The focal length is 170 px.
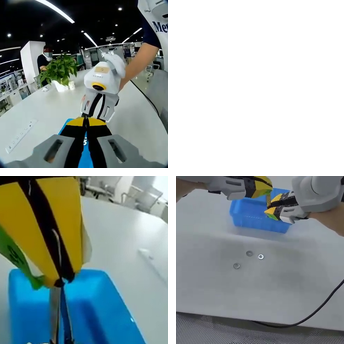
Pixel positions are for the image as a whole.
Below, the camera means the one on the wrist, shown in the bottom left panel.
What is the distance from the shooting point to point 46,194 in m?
0.07

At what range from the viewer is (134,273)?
0.34 m

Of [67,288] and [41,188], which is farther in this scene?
[67,288]

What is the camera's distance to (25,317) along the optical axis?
17.9 cm

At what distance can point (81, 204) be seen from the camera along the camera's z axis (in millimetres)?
641

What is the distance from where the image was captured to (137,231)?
59.5 centimetres

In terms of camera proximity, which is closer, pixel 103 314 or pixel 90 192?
pixel 103 314

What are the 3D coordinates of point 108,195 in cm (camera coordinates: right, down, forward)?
(52.6, -131.7, 318.6)

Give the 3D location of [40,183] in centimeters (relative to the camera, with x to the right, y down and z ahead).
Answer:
(-2.0, -3.8, 7.3)

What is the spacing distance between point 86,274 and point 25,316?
0.09 meters

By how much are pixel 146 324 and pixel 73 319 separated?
4.76 inches

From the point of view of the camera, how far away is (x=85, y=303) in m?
0.22

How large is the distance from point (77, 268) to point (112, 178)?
11.648 feet

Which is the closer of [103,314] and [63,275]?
[63,275]

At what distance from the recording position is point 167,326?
0.804ft

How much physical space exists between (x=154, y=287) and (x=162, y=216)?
2.79 m

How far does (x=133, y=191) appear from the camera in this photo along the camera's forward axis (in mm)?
3307
